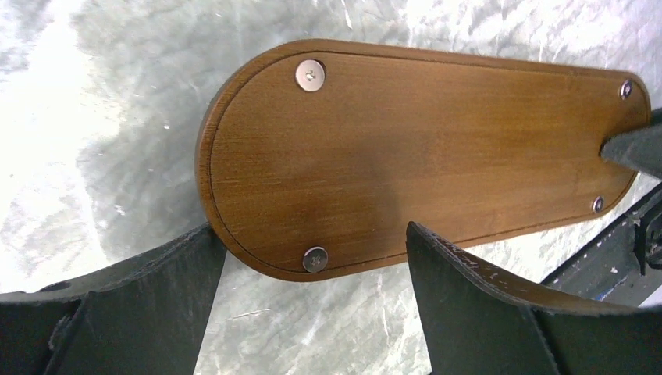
Is the fingertip distance to the tray near x=406, y=148 shorter than 1.2 inches?

No.

